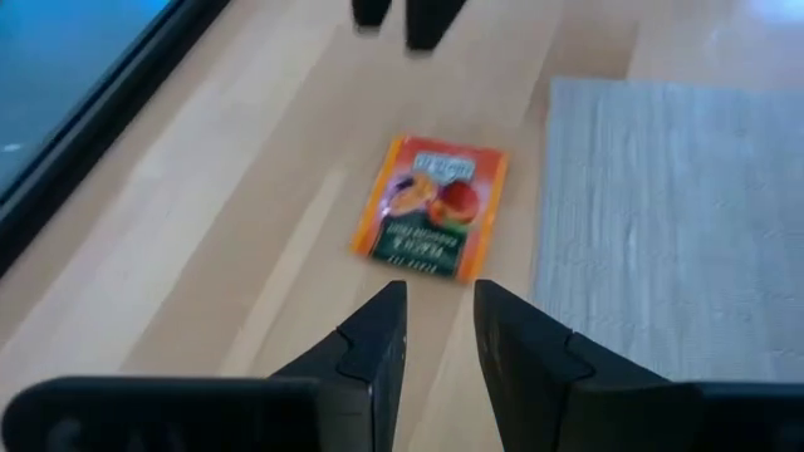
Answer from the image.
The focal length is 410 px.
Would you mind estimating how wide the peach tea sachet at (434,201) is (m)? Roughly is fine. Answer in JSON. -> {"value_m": 0.07}
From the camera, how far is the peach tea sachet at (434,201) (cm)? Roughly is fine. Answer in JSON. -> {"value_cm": 21}
